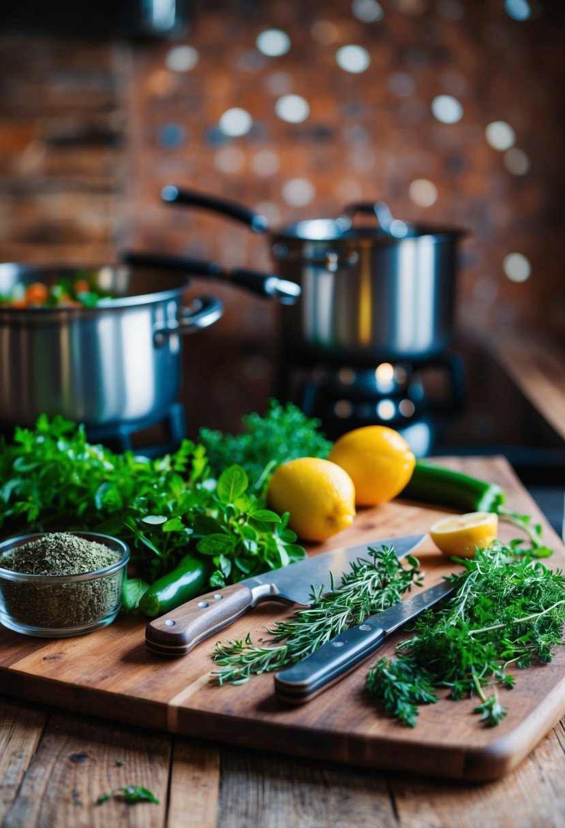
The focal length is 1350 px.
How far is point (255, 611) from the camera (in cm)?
105.8
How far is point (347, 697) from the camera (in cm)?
94.5
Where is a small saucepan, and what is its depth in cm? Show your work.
Position in the image: (358, 280)
Edge pixels: (161, 195), (452, 319)
Apparent span = √((452 - 161)² + (319 - 195)²) = 316 px
Physical span ≈ 35.6 cm
Depth = focal length × physical span / apparent span = 1350 × 35.6 / 316 = 152.1 cm
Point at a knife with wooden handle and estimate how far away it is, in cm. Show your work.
Position in the image: (254, 592)
Edge pixels: (145, 642), (423, 535)
Apparent span = √((423 - 145)² + (642 - 535)²) = 298 px
Physical span ≈ 22.7 cm
Depth = focal length × physical span / apparent span = 1350 × 22.7 / 298 = 102.8 cm
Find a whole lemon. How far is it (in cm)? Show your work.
Position in the image: (313, 497)
Edge pixels: (275, 471), (350, 523)
Apparent span = √((350 - 275)² + (523 - 471)²) = 91 px
Physical span ≈ 7.8 cm
Depth = focal length × physical span / apparent span = 1350 × 7.8 / 91 = 115.7 cm
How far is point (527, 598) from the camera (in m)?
1.006
